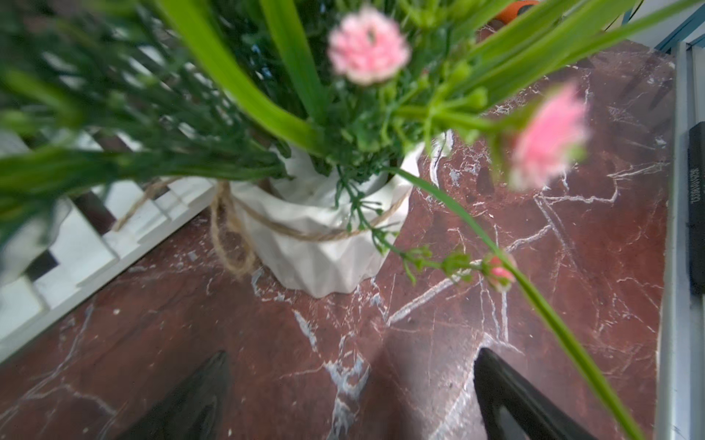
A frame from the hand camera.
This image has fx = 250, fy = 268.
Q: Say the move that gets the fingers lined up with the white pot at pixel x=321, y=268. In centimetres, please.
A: Left: 1.3 cm; up: 2.0 cm
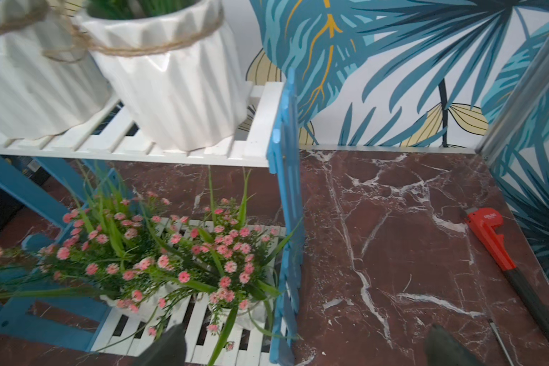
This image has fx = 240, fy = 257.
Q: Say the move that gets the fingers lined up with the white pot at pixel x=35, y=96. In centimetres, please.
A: Left: 20.3 cm; up: 7.3 cm
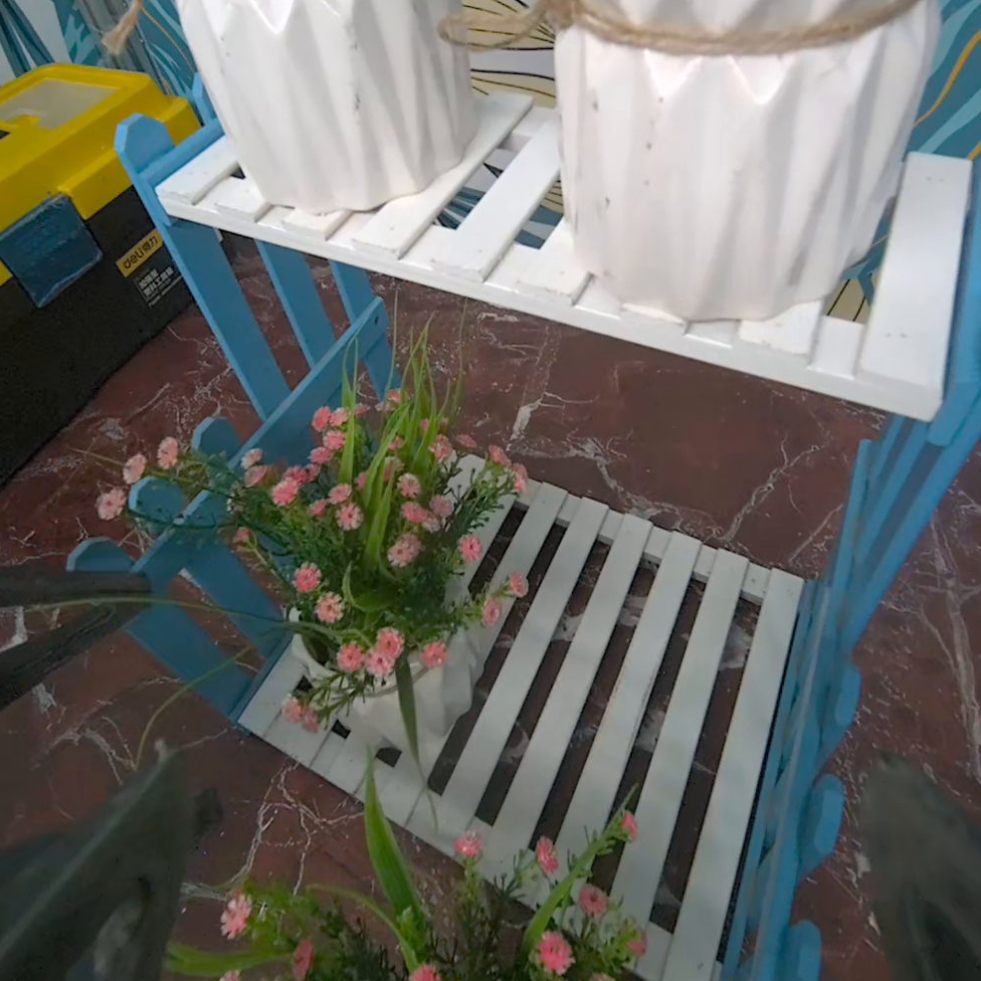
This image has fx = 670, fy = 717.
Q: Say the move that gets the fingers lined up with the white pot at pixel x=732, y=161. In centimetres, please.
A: Right: 4.5 cm; up: 6.7 cm
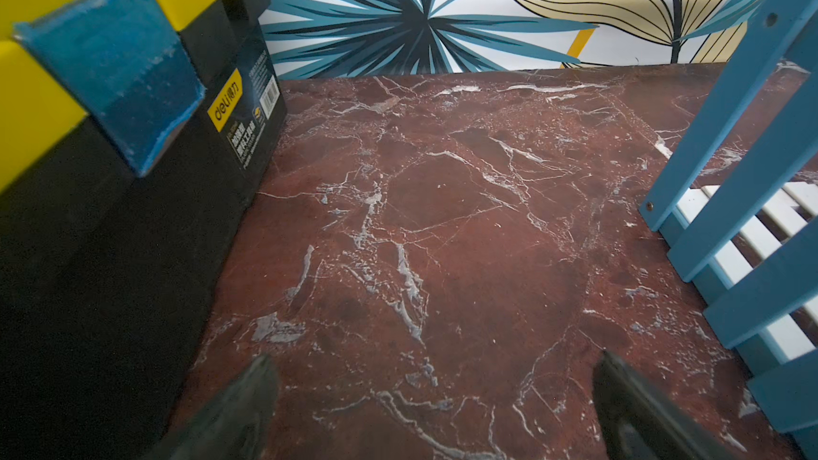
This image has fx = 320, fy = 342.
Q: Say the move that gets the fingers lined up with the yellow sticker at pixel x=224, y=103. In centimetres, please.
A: Left: 14.4 cm; up: 3.4 cm
